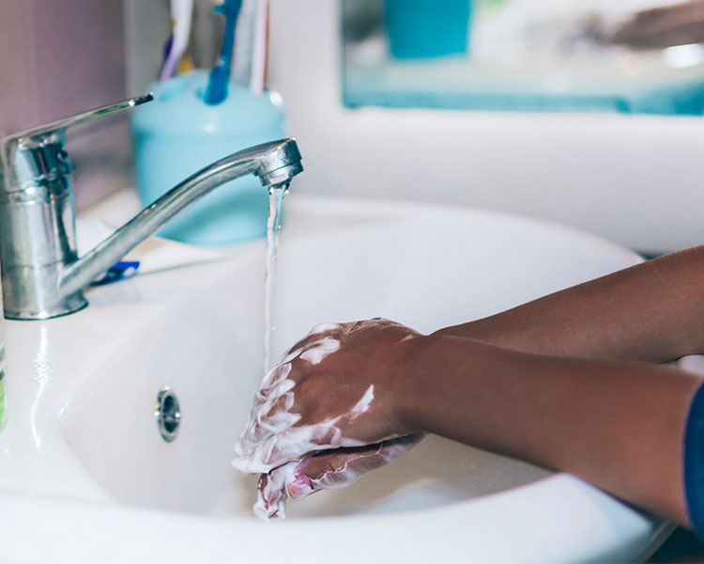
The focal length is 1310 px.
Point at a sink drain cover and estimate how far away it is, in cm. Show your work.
Position in the image: (167, 414)
Edges: (165, 385), (170, 442)
Size in pixels = √((170 − 165)² + (442 − 385)²) = 57 px
Real size ≈ 2.9 cm
Distance from the camera = focal length × real size ÷ size in pixels = 1310 × 2.9 ÷ 57 = 66.6 cm
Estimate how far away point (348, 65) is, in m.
0.85
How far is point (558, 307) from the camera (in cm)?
62.2
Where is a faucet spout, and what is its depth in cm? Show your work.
Position in the image: (177, 200)
Edges: (59, 281), (294, 140)
Size in pixels = √((294 − 59)² + (281 − 140)²) = 274 px
Real size ≈ 13.1 cm
Distance from the camera = focal length × real size ÷ size in pixels = 1310 × 13.1 ÷ 274 = 62.6 cm
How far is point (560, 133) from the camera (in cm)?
80.7
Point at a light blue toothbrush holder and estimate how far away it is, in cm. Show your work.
Position in the image: (201, 144)
Edges: (188, 74), (223, 243)
Size in pixels = √((223 − 188)² + (243 − 74)²) = 173 px
Real size ≈ 9.8 cm
Distance from the camera = focal length × real size ÷ size in pixels = 1310 × 9.8 ÷ 173 = 74.2 cm
